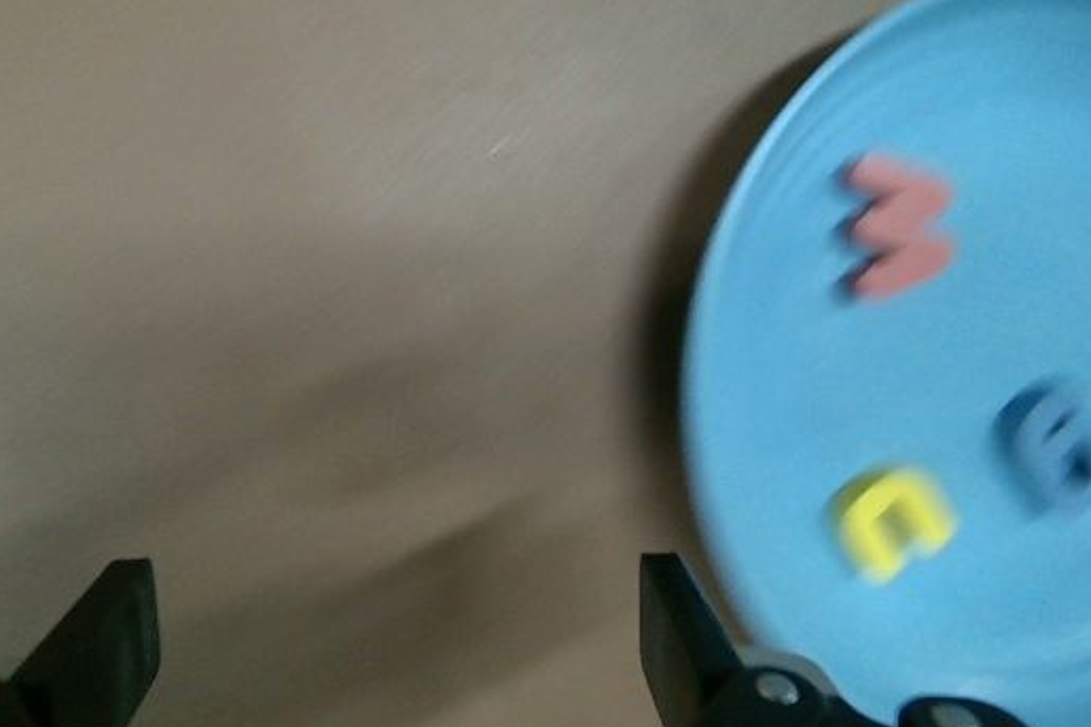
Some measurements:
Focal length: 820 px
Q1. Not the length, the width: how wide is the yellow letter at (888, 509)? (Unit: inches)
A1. 0.9 in

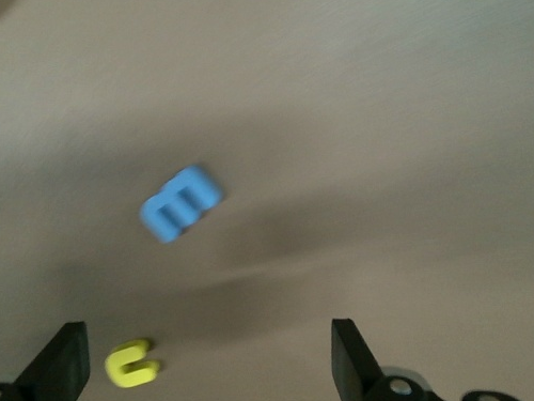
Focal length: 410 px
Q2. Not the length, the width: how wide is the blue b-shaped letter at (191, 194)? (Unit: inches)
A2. 0.9 in

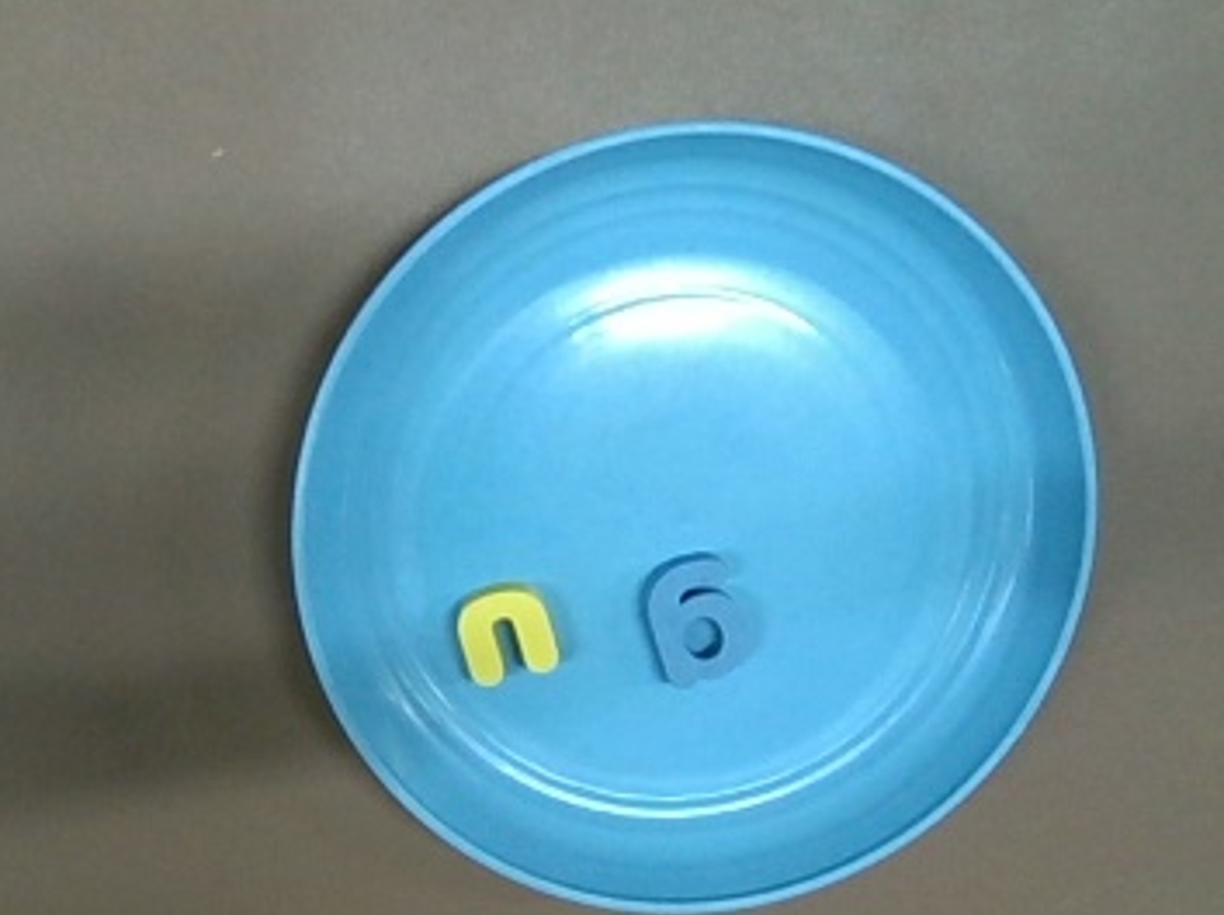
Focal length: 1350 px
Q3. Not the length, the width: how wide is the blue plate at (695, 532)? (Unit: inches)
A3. 7.7 in

